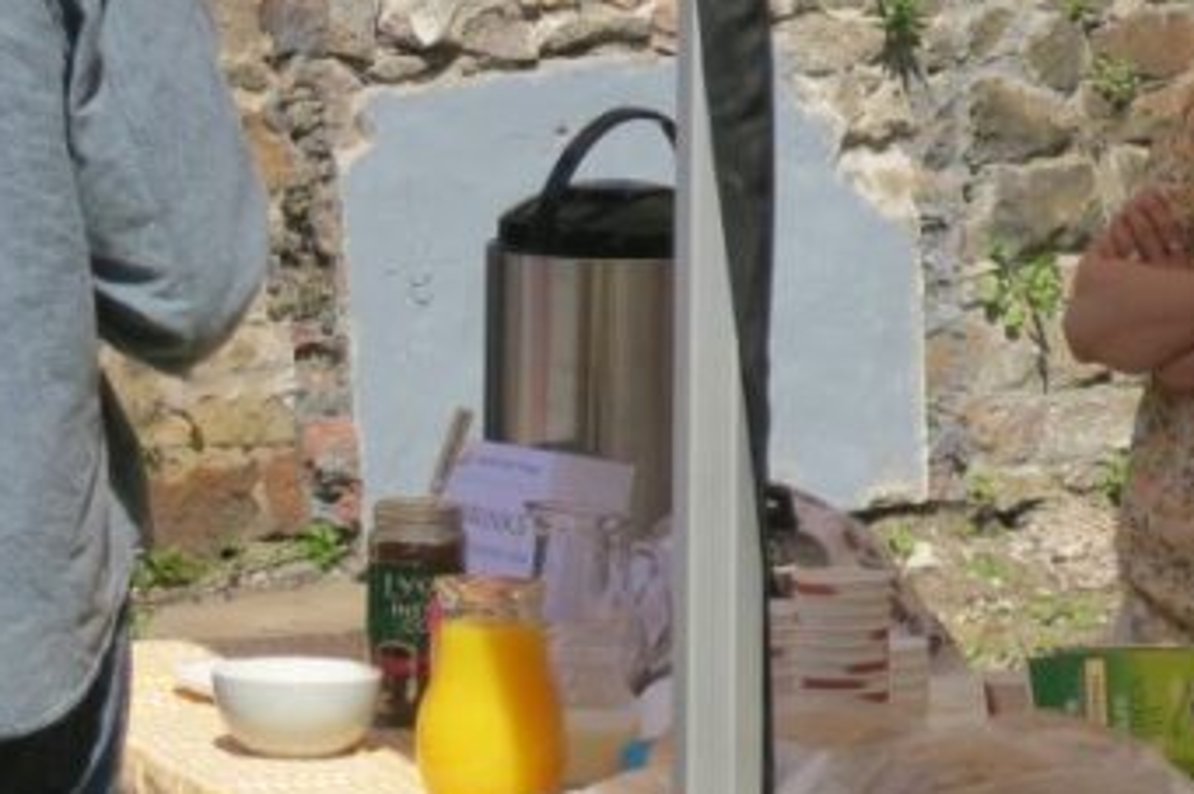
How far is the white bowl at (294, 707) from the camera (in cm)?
407.4
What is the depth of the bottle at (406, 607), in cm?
421.9
